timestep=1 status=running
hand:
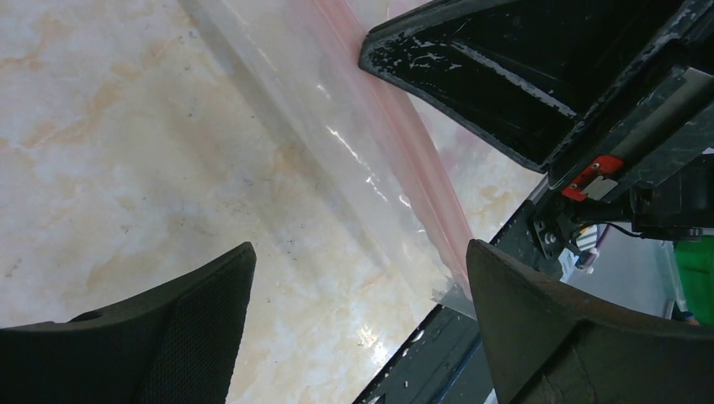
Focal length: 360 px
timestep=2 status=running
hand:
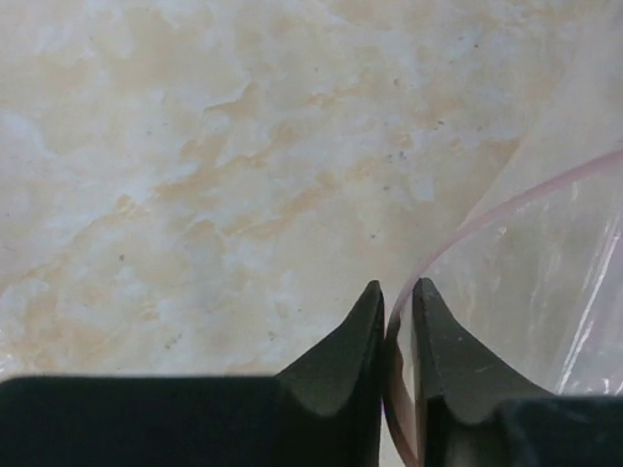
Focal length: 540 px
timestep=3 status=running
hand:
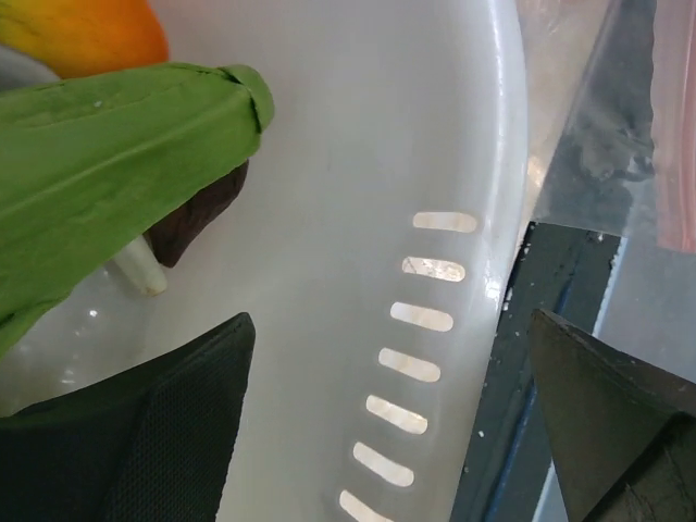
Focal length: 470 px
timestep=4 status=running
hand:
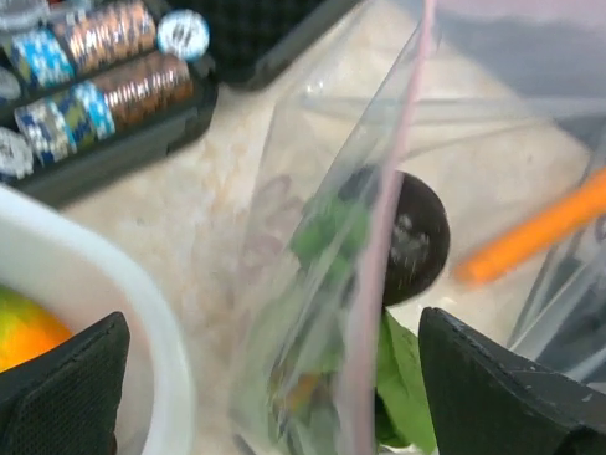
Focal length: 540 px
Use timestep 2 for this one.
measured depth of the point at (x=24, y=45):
0.261 meters.
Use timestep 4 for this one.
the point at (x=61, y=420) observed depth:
0.096 meters.
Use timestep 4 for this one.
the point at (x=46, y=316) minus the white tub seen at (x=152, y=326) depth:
0.071 meters.
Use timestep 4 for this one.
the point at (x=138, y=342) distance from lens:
0.244 meters.
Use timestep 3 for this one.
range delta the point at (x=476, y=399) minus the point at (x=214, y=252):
-0.112 meters.
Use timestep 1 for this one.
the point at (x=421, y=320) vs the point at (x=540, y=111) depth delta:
0.184 meters.
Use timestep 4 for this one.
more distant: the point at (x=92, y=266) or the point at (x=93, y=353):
The point at (x=92, y=266).
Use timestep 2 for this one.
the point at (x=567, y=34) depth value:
0.287 meters.
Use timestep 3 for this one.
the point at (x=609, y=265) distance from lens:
0.405 meters.
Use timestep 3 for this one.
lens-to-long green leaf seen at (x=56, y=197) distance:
0.121 meters.
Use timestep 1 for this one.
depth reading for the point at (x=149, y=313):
0.077 meters.
